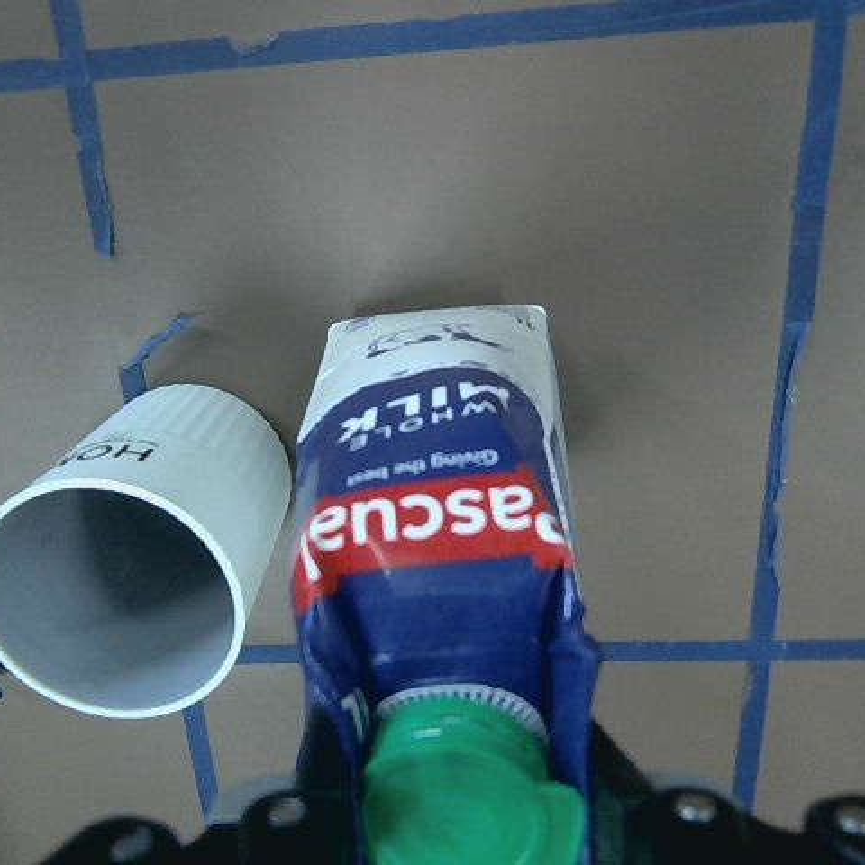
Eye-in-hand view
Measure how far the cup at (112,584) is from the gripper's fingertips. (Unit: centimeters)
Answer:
19.0 cm
